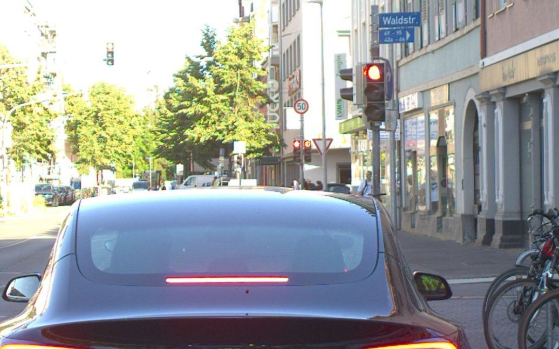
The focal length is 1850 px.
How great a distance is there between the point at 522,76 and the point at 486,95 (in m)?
5.09

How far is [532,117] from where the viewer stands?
37.4 meters

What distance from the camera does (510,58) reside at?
38408mm

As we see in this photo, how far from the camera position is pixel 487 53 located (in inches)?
1645

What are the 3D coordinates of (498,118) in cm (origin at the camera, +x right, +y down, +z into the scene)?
(464, -119, 3940)

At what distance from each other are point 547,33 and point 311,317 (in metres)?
29.5

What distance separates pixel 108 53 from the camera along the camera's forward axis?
64549 mm

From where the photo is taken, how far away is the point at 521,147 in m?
37.4

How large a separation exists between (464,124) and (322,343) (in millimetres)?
40662

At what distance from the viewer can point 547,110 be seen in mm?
35193

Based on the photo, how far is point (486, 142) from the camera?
43.1 metres

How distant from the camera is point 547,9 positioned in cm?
3468

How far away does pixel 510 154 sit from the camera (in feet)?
129

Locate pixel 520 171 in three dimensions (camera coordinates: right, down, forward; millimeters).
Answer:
(4857, -67, 37487)

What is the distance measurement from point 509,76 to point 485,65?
3706 millimetres

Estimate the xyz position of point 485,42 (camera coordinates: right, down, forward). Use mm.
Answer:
(4643, -2961, 41885)
